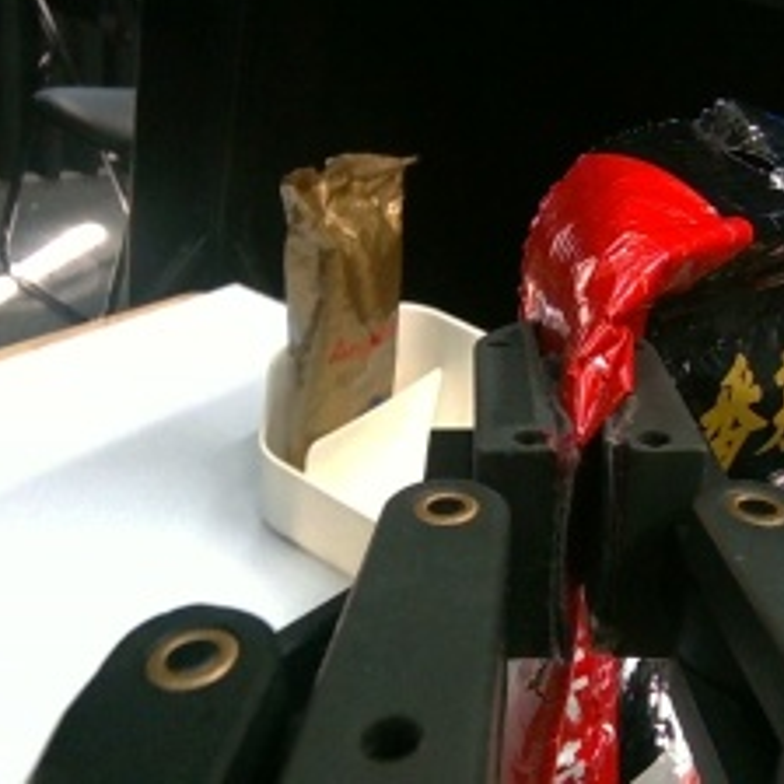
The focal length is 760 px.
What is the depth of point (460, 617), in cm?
5.8
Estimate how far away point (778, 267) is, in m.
0.122
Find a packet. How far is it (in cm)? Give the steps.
Pixel: (344, 197)
Edges: (346, 155), (346, 421)
Apparent span = 421 − 155 = 266 px
Physical span ≈ 13.1 cm
Depth = focal length × physical span ÷ apparent span = 760 × 13.1 ÷ 266 = 37.4 cm
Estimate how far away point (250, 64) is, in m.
1.397
